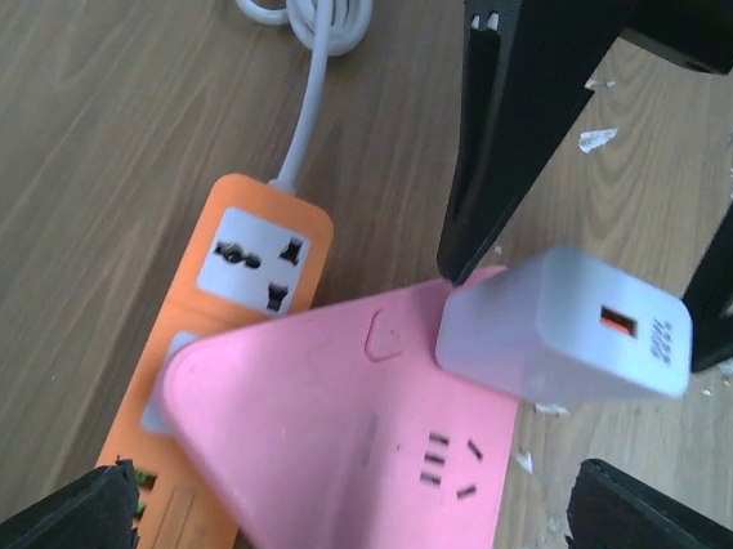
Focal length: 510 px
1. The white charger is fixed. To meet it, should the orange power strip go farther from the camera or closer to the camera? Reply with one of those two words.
Closer.
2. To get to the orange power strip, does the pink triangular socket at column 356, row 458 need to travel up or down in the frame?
Up.
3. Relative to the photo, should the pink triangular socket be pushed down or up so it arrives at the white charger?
Up.
